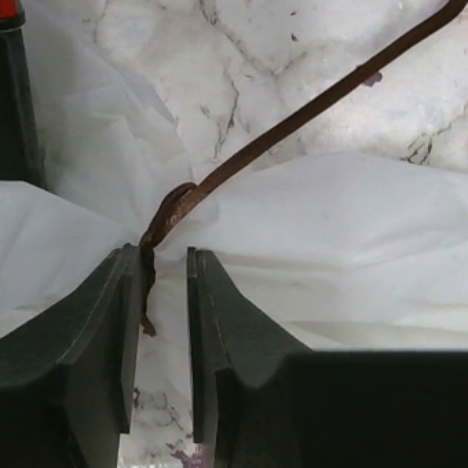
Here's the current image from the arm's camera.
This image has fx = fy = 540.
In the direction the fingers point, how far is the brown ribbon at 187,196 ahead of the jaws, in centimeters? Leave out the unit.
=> 3.7
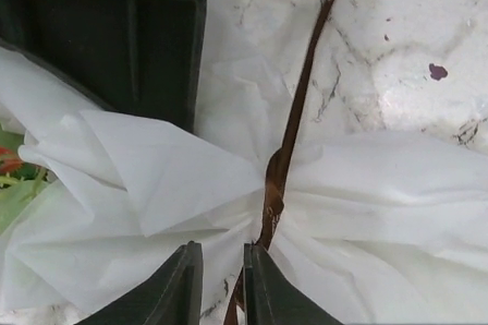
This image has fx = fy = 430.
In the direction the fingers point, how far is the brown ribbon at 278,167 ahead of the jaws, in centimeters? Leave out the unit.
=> 3.7
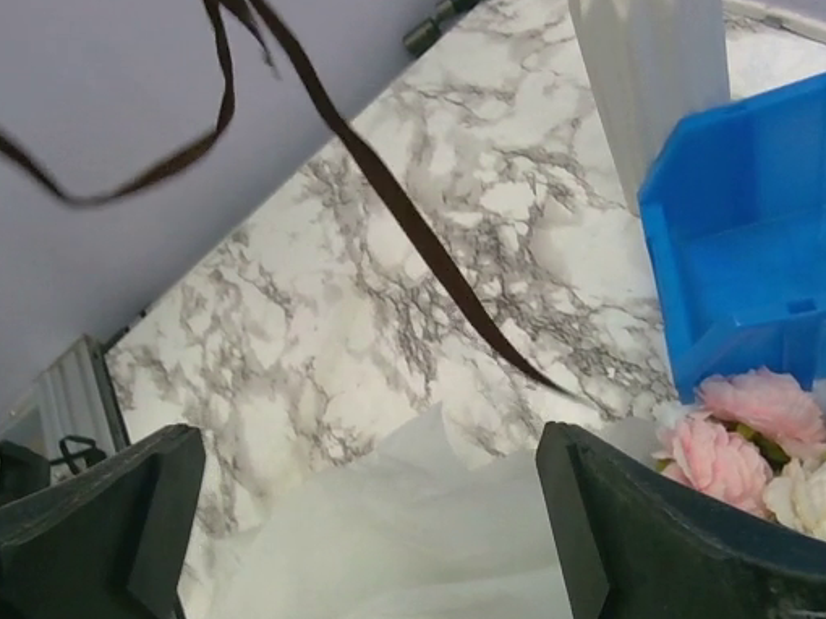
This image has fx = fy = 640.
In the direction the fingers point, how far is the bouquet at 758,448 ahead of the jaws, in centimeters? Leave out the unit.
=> 11.1
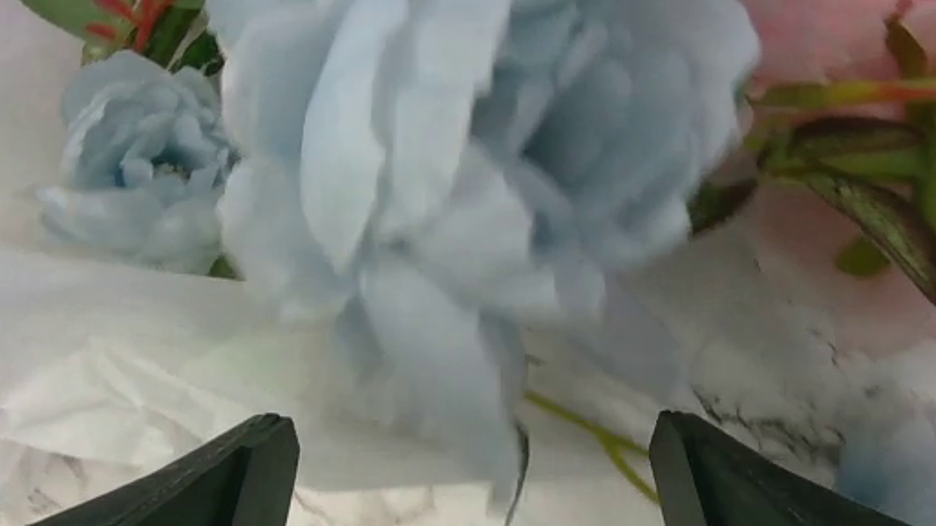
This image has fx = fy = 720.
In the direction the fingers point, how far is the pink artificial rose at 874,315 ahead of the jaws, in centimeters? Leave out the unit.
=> 3.1
